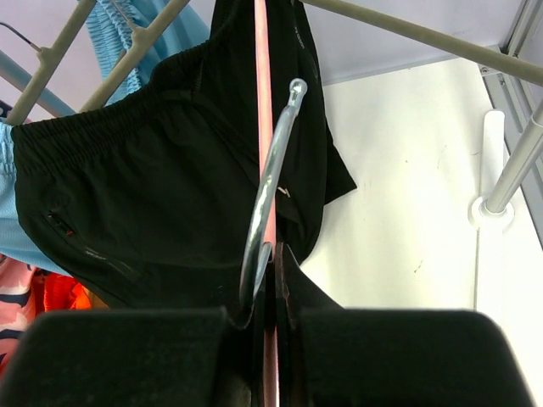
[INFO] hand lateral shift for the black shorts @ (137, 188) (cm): 12 left
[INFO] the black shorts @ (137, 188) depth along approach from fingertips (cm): 12
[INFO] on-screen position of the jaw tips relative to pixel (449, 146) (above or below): below
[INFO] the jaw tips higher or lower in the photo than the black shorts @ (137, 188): lower
